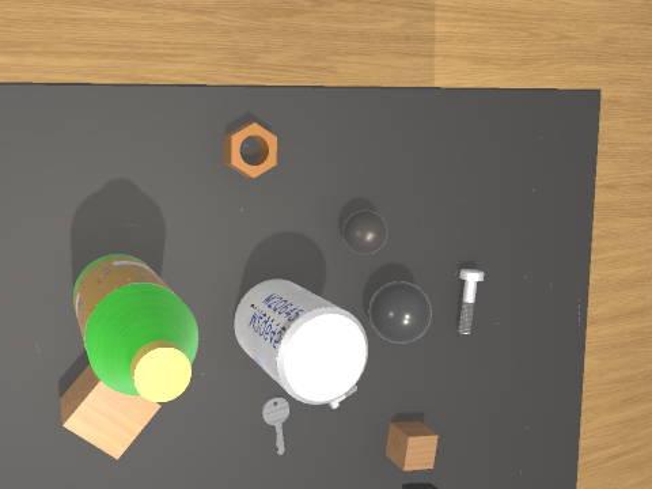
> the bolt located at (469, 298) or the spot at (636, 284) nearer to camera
the bolt located at (469, 298)
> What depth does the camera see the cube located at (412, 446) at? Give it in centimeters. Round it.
approximately 60 centimeters
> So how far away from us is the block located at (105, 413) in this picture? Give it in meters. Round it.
approximately 0.45 meters
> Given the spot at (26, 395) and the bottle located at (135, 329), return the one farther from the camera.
the spot at (26, 395)
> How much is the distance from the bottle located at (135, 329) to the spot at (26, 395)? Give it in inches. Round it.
approximately 7 inches
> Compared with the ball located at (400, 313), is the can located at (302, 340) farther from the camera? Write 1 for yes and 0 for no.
0
